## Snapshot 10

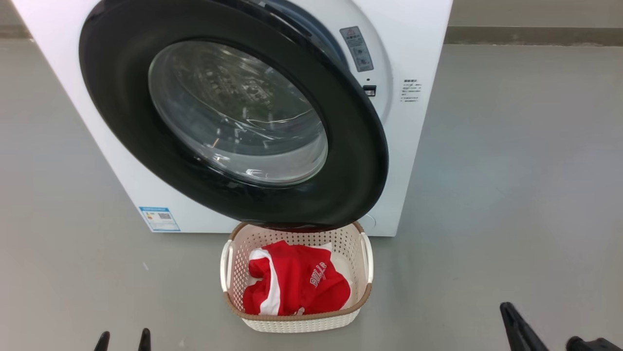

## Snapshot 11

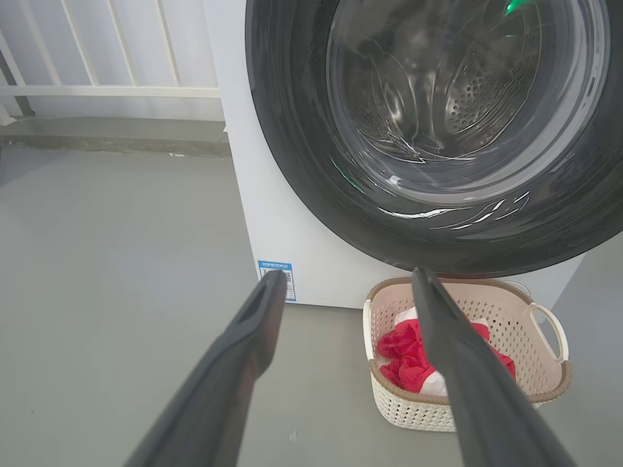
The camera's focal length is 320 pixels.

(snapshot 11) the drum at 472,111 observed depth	42.5 cm.
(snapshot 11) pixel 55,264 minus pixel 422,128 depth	38.3 cm.
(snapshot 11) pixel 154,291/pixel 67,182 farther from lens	Pixel 67,182.
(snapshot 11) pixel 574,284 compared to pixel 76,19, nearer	Pixel 574,284.
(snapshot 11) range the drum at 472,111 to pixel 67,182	133.5 cm.
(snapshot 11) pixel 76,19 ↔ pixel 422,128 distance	139.9 cm.
